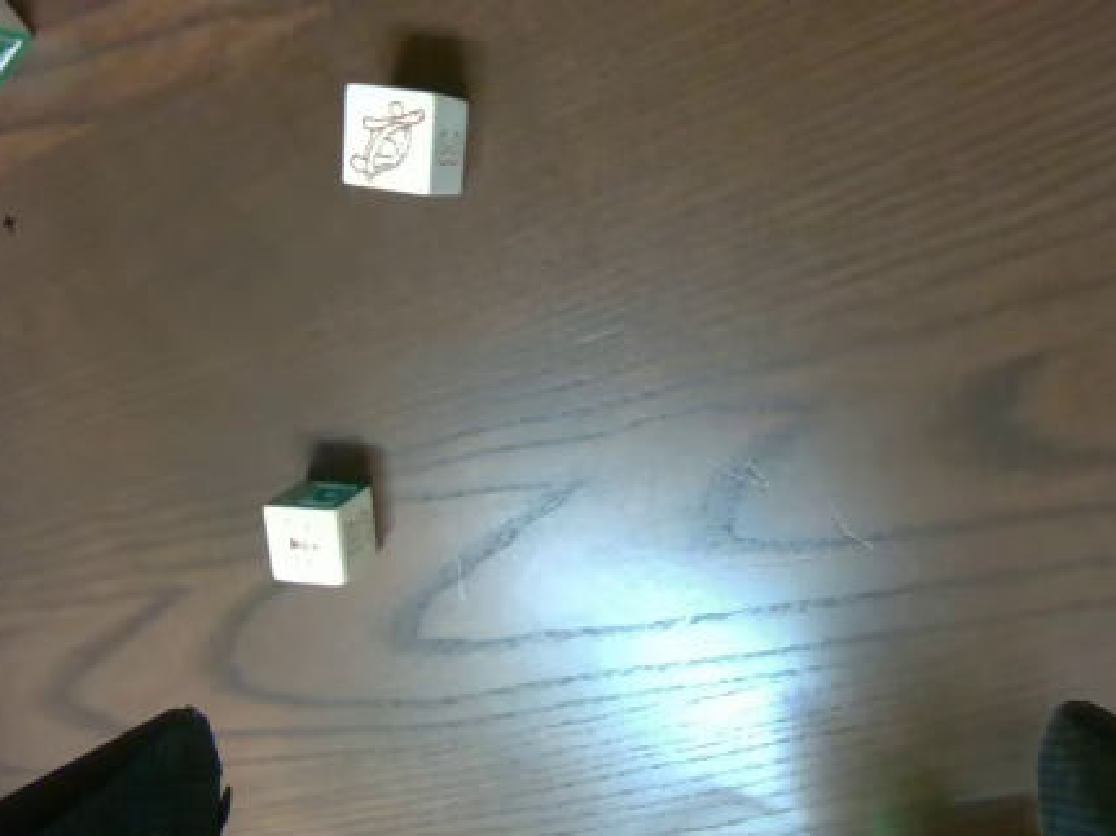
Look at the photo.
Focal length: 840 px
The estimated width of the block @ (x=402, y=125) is 4 cm.
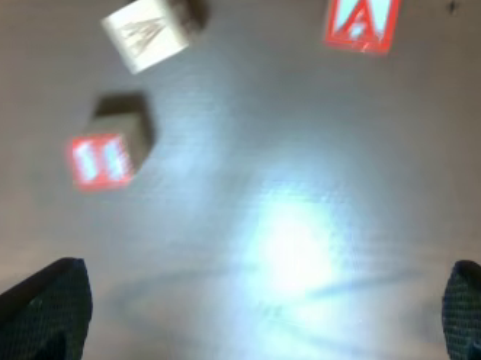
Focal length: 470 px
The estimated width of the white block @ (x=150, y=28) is 3 cm.
